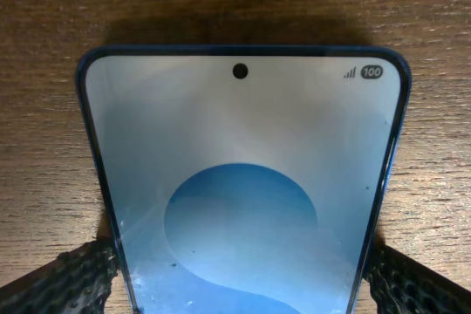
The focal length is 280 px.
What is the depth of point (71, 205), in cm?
8.9
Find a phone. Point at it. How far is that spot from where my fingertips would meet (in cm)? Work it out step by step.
Where the fingertips would meet: at (242, 257), depth ≈ 9.5 cm
Phone: at (243, 133), depth ≈ 7.0 cm
Ahead = object depth − fingertip depth = 7.0 − 9.5 = -2.5 cm
Right of the fingertips ≈ 0.1 cm
Down from the fingertips ≈ -4.0 cm
Straight-line distance = √(ahead² + right² + down²) = √((-2.5)² + 0.1² + (-4.0)²) = 4.7 cm
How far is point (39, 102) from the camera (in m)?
0.075
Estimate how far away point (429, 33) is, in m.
0.067
